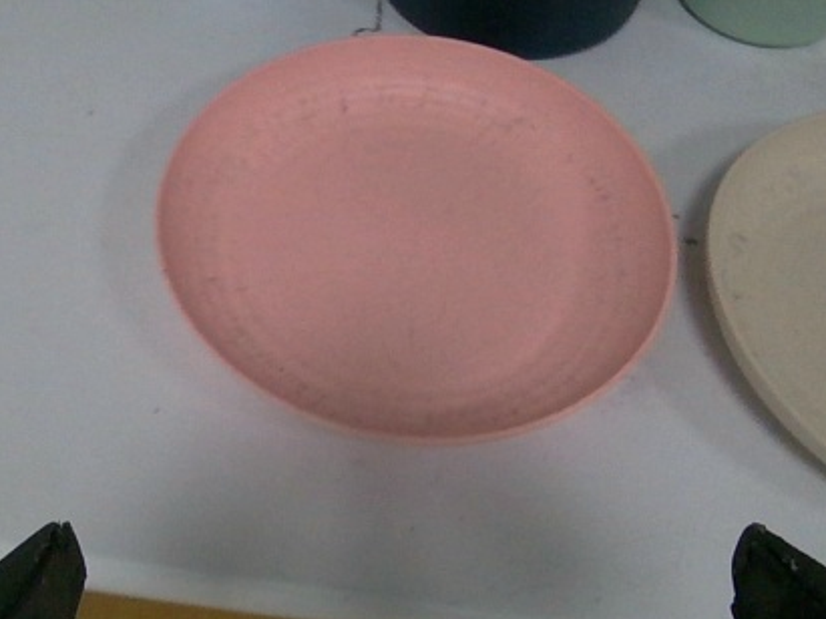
Compared with the jaws, the pink plate at [413, 234] is off to the right.
